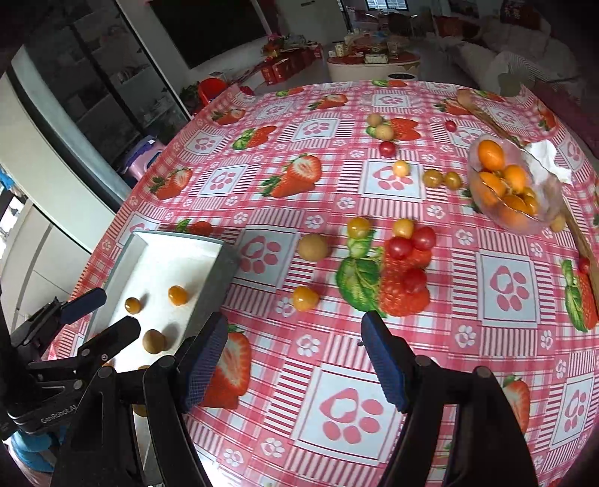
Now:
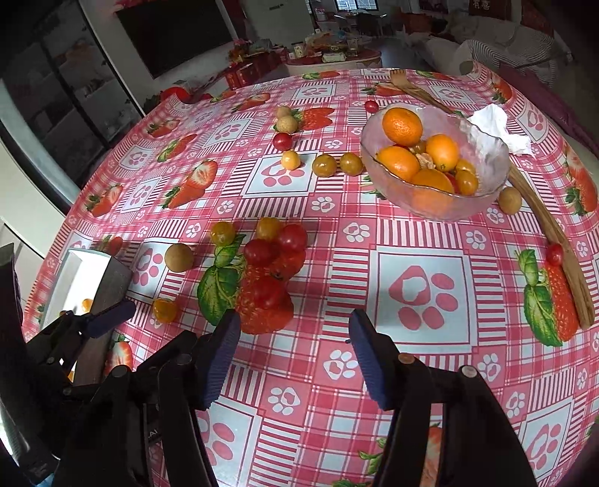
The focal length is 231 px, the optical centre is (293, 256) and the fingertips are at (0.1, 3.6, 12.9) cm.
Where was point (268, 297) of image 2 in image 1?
[416, 285]
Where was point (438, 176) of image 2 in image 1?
[518, 199]
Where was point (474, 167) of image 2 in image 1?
[535, 193]
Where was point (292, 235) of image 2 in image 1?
[425, 236]
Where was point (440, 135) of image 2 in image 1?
[514, 165]
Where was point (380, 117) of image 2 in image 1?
[476, 145]
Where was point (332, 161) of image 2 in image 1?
[439, 175]
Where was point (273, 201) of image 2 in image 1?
[393, 203]
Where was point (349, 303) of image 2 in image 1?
[467, 291]
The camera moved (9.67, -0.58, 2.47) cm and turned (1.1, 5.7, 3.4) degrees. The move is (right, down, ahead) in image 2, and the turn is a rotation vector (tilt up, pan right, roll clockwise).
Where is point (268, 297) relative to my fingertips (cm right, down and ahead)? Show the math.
In image 1: (416, 285)
Lens distortion: too large to triangulate
Estimated depth: about 14.2 cm
Right of the camera = (x - centre x) * depth / focal length = (268 - 293) * 14.2 / 231 = -1.5 cm
Down from the camera = (y - centre y) * depth / focal length = (297 - 256) * 14.2 / 231 = 2.5 cm
Offset = (right, down, depth) - fingertips = (-1.5, 2.5, 14.2) - (0.1, 3.6, 12.9) = (-1.6, -1.1, 1.3) cm
If I closed now, would that point be between the fingertips? no
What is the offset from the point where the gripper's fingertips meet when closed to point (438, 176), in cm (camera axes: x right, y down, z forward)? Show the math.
In image 1: (518, 199)
Lens distortion: too large to triangulate
Estimated depth: about 12.7 cm
Right of the camera: about 9.9 cm
Down from the camera: about -5.4 cm
Offset = (right, down, depth) - fingertips = (9.9, -5.4, 12.7) - (0.1, 3.6, 12.9) = (9.8, -9.0, -0.2) cm
If I closed now, would that point be between the fingertips? no
